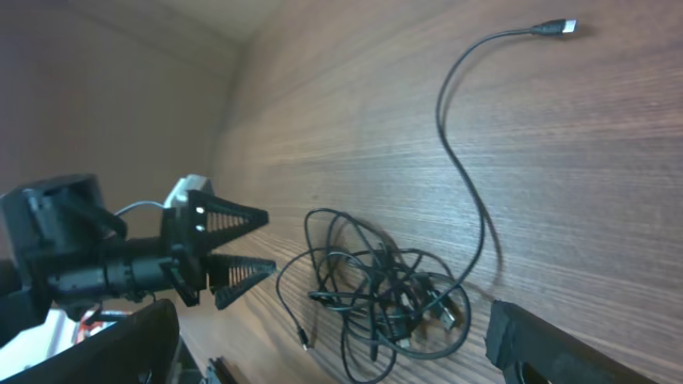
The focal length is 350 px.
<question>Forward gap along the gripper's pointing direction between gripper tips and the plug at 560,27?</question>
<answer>20.2 cm</answer>
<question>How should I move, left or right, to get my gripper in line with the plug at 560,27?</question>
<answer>right</answer>
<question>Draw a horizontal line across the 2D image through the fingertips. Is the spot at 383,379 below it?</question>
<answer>yes</answer>
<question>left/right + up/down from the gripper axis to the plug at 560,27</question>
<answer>15.9 cm to the right; 7.6 cm up</answer>
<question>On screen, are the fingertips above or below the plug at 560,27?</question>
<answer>below</answer>
